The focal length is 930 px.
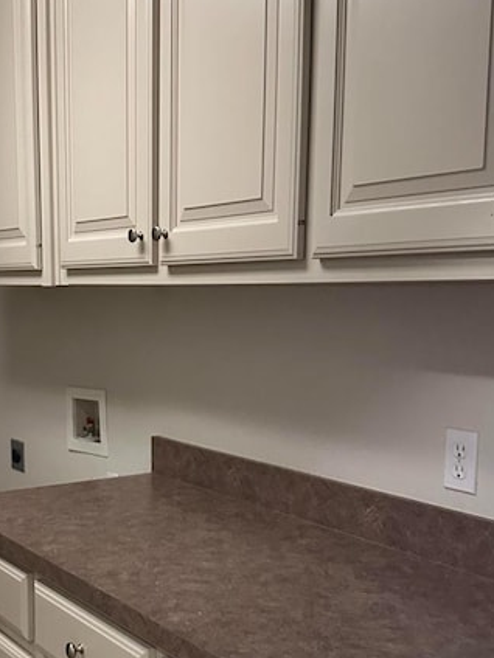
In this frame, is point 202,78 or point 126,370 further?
point 126,370

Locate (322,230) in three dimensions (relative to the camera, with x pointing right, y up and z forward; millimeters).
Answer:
(115, 151, 1488)

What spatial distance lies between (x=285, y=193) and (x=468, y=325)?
15.6 inches

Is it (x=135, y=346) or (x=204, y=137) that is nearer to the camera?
(x=204, y=137)

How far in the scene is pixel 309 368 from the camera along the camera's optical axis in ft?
6.49

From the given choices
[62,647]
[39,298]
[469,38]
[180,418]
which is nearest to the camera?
[469,38]

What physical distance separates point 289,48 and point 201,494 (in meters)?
1.07

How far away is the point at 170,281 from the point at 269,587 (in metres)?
0.66

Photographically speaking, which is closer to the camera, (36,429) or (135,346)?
(135,346)

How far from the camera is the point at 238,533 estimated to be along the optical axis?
1832 millimetres

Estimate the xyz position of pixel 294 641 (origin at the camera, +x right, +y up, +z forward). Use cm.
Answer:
(7, -43, 126)

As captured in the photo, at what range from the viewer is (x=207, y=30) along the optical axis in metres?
1.70

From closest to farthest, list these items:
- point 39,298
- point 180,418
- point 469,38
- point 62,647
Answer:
point 469,38, point 62,647, point 180,418, point 39,298

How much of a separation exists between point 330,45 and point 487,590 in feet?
2.93

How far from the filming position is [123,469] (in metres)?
2.57

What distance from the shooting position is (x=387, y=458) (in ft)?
5.86

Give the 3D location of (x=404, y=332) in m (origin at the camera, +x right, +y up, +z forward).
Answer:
(0.29, -0.01, 1.77)

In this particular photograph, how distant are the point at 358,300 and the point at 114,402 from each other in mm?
991

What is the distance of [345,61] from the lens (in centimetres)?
144

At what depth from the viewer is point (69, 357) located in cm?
283

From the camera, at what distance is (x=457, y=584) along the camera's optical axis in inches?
61.2

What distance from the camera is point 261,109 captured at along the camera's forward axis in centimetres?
158

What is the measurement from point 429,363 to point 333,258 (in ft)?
1.15
